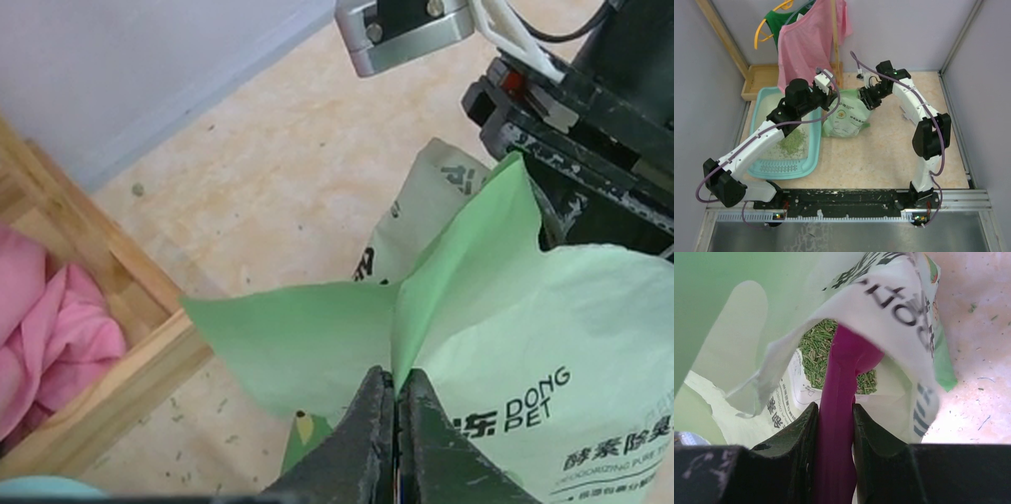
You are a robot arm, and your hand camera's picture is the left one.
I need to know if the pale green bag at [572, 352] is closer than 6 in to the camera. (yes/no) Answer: No.
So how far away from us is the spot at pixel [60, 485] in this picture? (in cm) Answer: 35.8 cm.
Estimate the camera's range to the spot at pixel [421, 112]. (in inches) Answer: 23.4 in.
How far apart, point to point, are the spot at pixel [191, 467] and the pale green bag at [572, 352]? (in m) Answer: 0.323 m.
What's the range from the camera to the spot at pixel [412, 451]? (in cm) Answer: 9.5 cm.
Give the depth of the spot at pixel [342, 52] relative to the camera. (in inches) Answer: 25.5 in.
